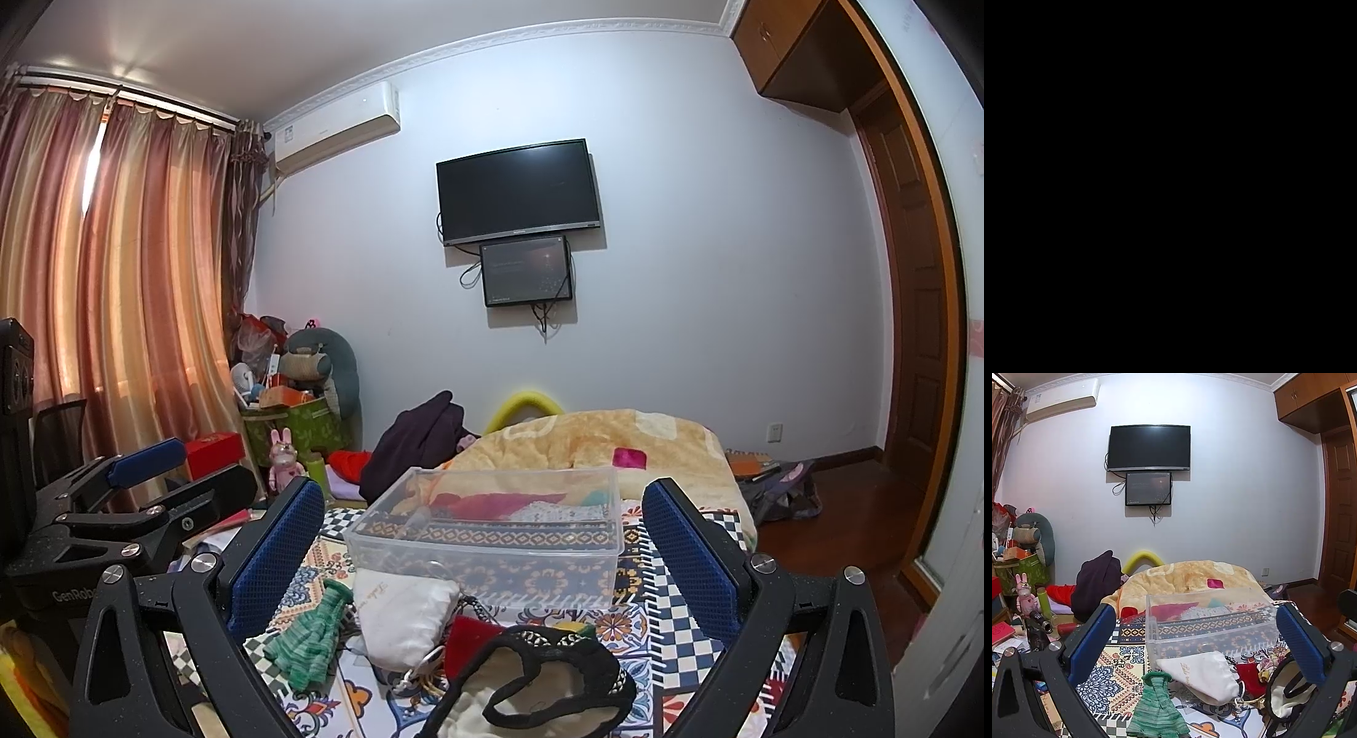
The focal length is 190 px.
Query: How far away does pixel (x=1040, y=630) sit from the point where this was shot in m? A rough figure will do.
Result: About 0.6 m.
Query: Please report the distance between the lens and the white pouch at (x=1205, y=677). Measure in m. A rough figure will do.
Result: About 0.2 m.
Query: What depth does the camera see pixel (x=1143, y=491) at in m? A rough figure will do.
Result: About 1.6 m.
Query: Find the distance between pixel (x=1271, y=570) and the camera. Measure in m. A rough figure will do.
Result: About 2.0 m.
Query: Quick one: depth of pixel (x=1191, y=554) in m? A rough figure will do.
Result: About 1.8 m.
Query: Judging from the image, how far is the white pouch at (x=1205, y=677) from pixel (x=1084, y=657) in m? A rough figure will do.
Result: About 0.2 m.
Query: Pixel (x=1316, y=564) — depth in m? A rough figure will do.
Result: About 2.1 m.
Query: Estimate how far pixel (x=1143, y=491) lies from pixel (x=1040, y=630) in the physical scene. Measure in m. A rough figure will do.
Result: About 1.3 m.
